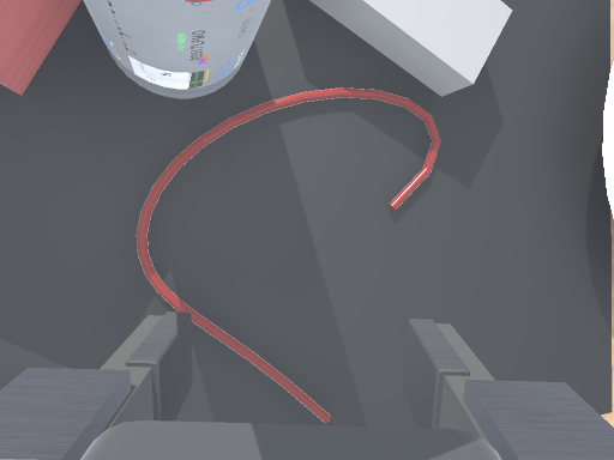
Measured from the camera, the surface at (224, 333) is 17.2 cm away.
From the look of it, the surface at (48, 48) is 15.1 cm from the camera.
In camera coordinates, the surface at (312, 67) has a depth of 17.7 cm.
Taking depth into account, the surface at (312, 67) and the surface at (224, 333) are 10.8 cm apart.
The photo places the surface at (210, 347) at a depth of 17.4 cm.
